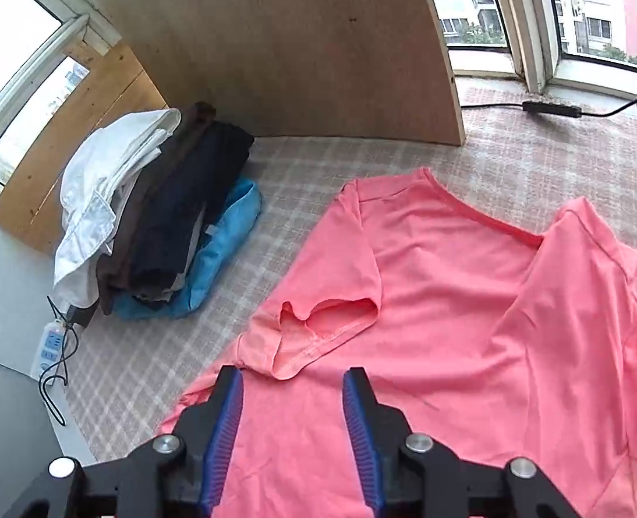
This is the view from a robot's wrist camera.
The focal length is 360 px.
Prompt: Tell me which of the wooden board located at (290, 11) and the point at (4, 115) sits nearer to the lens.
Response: The wooden board located at (290, 11)

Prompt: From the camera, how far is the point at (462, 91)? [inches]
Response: 15.8 inches

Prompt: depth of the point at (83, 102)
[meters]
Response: 0.561 meters

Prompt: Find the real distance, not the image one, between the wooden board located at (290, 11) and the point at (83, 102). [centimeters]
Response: 49.5 centimeters

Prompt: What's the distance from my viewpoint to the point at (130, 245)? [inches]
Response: 14.9 inches

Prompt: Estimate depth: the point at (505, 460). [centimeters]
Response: 19.6 centimeters

